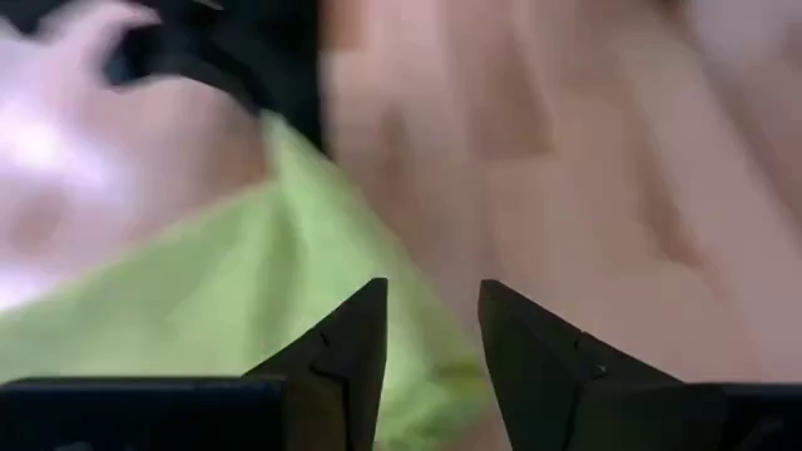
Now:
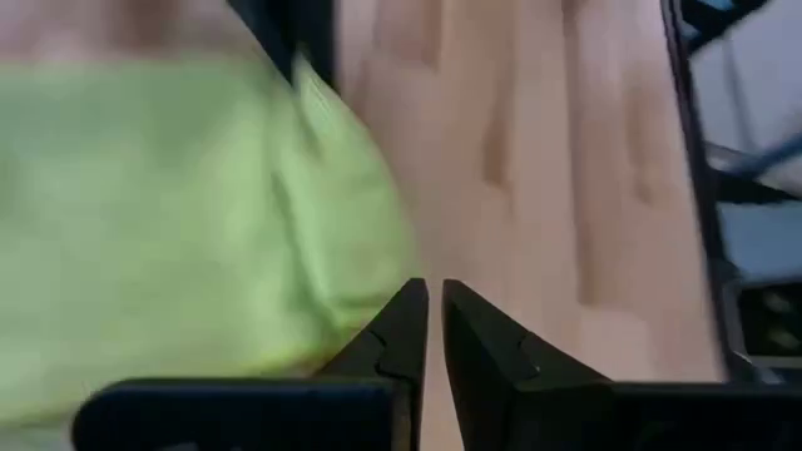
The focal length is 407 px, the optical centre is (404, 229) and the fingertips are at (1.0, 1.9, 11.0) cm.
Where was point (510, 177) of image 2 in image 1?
[699, 253]
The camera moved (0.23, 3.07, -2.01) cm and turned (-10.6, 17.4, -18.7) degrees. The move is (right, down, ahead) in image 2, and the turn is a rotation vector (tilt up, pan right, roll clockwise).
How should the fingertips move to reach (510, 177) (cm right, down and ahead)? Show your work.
Match in image 1: (699, 253)
Lens distortion: small
With the camera's turn undone = (699, 253) rotated by (10.6, -17.4, 18.7) degrees = (532, 241)
Disparity in y = 241 - 177 = 64 px
Pixels from centre = 241 - 229 = 12 px
Depth = (focal length * move down - pixels from centre * move ahead) / disparity = (407 * 3.07 - 12 * (-2.01)) / 64 = (1249.49 - (-24.12)) / 64 = 1273.61 / 64 = 19.9 cm
Right of the camera = (x - centre x) * depth / focal length = (510 - 404) * 19.9 / 407 = 5.2 cm
Down from the camera = (y - centre y) * depth / focal length = (177 - 229) * 19.9 / 407 = -2.5 cm
Offset = (right, down, depth) - fingertips = (5.2, -2.5, 19.9) - (1.0, 1.9, 11.0) = (4.2, -4.4, 8.9) cm
Between the fingers? no
